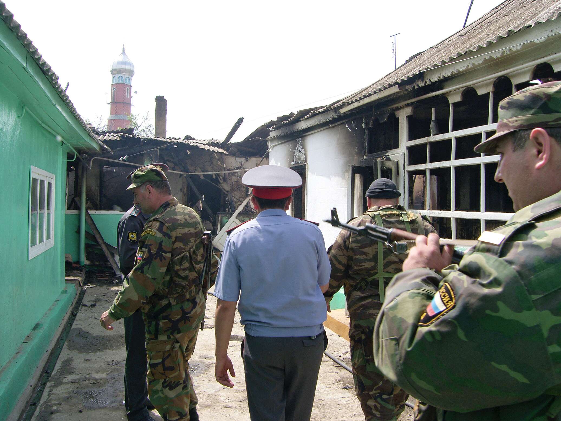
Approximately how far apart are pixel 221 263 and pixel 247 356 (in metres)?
0.51

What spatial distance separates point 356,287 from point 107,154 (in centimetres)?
825

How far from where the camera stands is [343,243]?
2969mm

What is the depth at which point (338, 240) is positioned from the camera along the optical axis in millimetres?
3020

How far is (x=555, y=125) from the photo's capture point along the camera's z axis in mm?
1026

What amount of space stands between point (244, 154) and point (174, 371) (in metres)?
11.4

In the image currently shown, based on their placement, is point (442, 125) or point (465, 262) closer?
point (465, 262)

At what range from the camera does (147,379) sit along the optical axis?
2807mm

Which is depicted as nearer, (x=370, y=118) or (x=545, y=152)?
(x=545, y=152)

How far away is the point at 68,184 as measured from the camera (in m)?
10.8

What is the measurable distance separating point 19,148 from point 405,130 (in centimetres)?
444

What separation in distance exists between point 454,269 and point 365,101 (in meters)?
4.85

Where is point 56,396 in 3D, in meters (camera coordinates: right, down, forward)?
(-2.07, 1.72, 3.72)

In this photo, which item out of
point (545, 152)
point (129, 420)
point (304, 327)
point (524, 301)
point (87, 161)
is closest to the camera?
point (524, 301)

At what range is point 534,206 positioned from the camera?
101 centimetres

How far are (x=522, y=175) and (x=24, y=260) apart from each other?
4.84m

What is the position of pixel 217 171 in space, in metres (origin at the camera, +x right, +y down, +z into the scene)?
(-2.07, -1.26, 13.14)

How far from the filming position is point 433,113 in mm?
4680

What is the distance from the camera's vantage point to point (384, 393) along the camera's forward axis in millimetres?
2688

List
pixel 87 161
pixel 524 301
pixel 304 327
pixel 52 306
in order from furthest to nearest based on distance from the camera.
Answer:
pixel 87 161
pixel 52 306
pixel 304 327
pixel 524 301

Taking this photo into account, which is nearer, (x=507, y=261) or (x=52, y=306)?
(x=507, y=261)

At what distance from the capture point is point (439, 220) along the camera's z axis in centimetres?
492

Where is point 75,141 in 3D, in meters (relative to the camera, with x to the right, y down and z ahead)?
(-3.84, -1.29, 7.54)
